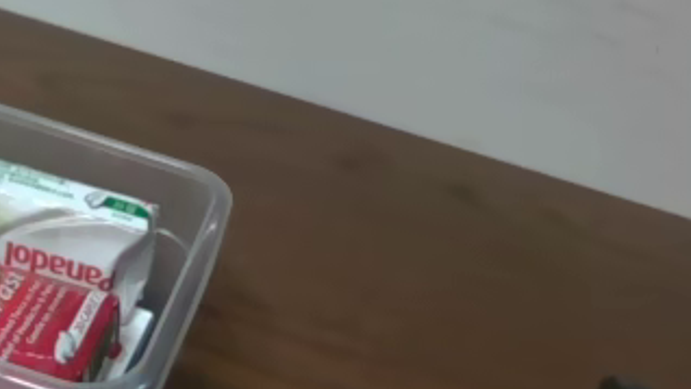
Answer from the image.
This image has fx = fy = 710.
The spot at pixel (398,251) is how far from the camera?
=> About 46.4 cm from the camera.
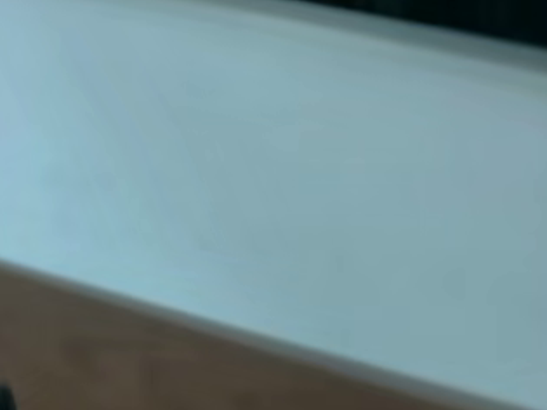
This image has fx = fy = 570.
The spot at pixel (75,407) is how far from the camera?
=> About 55.8 cm from the camera.
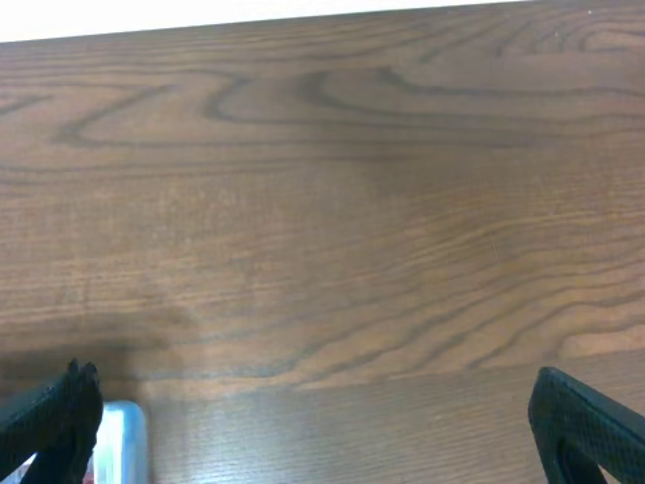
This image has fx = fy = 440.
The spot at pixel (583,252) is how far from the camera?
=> About 38.9 cm from the camera.
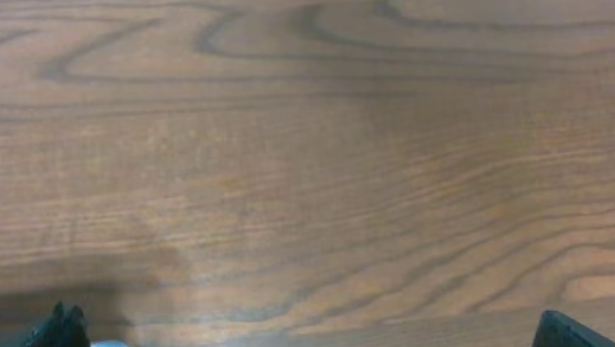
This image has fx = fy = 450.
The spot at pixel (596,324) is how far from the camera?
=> About 35.7 cm from the camera.
